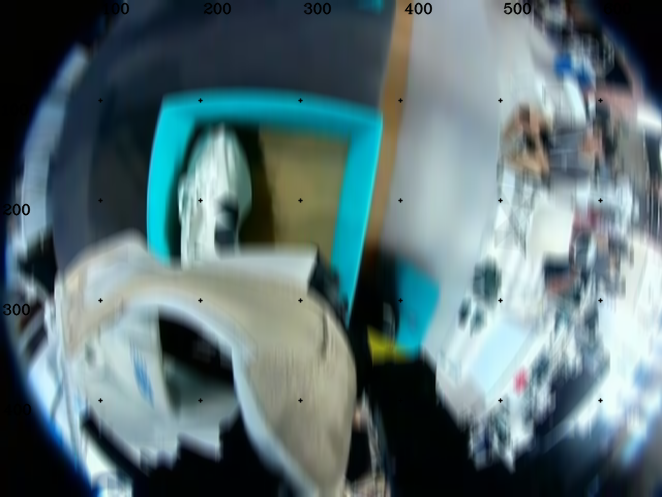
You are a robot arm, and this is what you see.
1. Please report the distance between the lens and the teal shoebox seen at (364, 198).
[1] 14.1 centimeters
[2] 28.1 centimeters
2
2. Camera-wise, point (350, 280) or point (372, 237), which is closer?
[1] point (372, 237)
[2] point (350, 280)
2
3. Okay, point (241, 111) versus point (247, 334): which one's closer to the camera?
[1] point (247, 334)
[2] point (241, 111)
1
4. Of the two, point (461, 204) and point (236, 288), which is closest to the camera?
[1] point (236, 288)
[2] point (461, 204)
1
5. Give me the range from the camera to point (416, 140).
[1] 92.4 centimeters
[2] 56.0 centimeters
1
